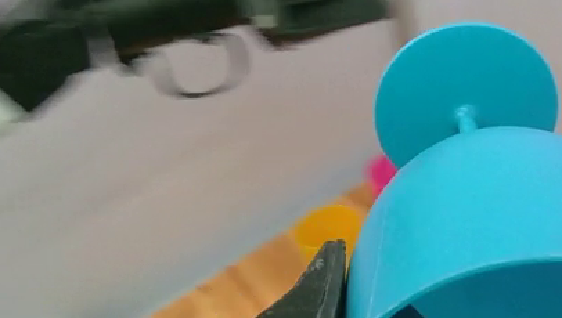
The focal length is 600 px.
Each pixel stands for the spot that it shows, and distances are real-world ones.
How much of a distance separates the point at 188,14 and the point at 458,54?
0.860ft

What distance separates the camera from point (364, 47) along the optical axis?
3.415 feet

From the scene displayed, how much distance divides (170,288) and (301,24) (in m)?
0.69

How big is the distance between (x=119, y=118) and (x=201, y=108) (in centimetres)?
11.9

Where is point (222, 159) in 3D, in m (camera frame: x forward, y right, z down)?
(0.988, -0.090, 0.002)

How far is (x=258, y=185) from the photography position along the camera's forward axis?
1.04 m

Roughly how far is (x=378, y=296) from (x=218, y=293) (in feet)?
2.92

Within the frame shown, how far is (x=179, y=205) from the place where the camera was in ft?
3.21

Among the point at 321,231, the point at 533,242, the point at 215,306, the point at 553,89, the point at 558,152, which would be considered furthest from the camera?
the point at 215,306

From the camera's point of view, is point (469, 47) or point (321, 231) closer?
point (469, 47)

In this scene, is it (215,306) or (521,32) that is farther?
(215,306)

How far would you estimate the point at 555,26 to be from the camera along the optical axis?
2.503ft

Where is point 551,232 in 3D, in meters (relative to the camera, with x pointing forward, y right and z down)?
(0.085, 0.041, 0.011)

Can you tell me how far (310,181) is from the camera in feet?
3.57

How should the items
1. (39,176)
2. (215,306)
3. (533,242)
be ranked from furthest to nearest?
(215,306), (39,176), (533,242)

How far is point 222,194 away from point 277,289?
191 mm

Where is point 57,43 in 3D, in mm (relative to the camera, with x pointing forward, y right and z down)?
(432, -147, -77)

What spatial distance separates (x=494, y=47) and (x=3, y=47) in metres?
0.33

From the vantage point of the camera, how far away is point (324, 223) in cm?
78.0

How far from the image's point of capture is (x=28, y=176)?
2.814 feet

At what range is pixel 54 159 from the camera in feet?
2.84

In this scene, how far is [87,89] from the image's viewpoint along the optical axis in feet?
2.79

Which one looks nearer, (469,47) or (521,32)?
(469,47)
